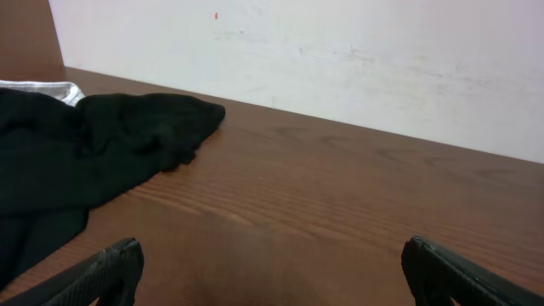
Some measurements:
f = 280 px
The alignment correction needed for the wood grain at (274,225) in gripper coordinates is 0.002 metres right and 0.150 metres down.
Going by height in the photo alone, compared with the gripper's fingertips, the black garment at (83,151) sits higher.
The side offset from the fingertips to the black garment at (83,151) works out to 0.232 metres left.
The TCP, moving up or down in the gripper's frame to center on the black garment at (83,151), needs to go 0.073 metres down.
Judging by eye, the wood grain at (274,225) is 0.329 metres from the camera.
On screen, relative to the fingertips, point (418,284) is lower.
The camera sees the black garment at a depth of 0.334 metres.
